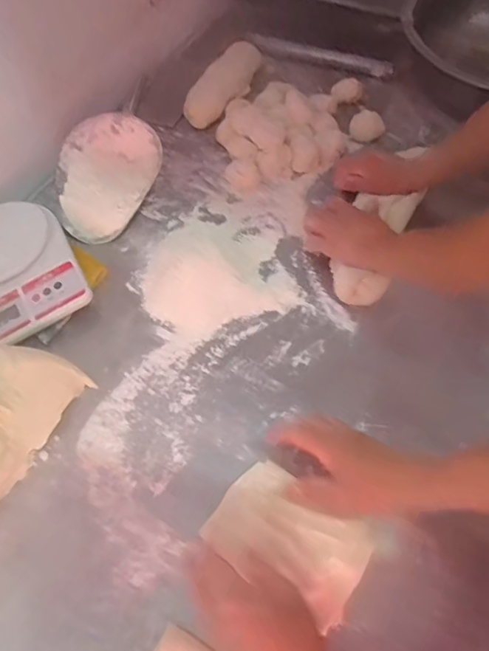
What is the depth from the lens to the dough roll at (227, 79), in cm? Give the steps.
Opposite edges: (185, 118), (258, 49)
Physical span across the line of sight ≈ 17.5 cm
Span in pixels = sqrt((258 - 185)^2 + (118 - 49)^2) = 100 px
Focal length ≈ 500 px
Depth = focal length * physical span / span in pixels = 500 * 17.5 / 100 = 87.5 cm
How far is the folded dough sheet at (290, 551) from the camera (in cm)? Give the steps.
Opposite edges: (226, 492), (357, 587)
Physical span across the line of sight ≈ 15.4 cm
Span in pixels = sqrt((357 - 226)^2 + (587 - 492)^2) = 162 px
Depth = focal length * physical span / span in pixels = 500 * 15.4 / 162 = 47.5 cm
